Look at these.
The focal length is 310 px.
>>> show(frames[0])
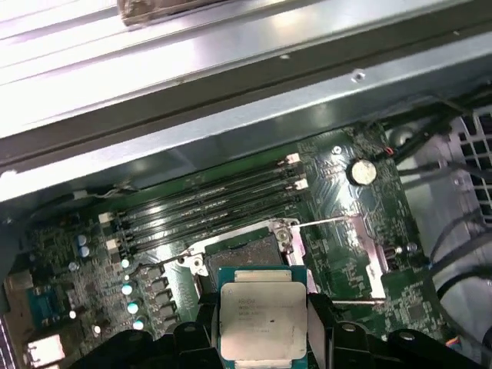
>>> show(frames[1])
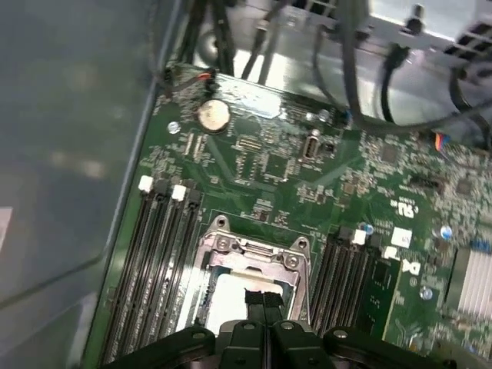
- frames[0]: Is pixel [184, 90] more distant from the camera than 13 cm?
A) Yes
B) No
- B
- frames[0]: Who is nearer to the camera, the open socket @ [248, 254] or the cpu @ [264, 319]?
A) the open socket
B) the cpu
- B
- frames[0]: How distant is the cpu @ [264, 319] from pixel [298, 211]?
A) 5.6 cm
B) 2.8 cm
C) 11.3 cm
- C
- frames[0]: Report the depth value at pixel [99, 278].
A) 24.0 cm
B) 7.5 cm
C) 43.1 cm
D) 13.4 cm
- A
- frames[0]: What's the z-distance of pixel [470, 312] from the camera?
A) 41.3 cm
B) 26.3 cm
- B
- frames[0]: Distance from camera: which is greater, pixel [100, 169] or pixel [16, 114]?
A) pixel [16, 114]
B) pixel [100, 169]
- A
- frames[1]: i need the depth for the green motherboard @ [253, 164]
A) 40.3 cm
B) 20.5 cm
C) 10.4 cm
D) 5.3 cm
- B
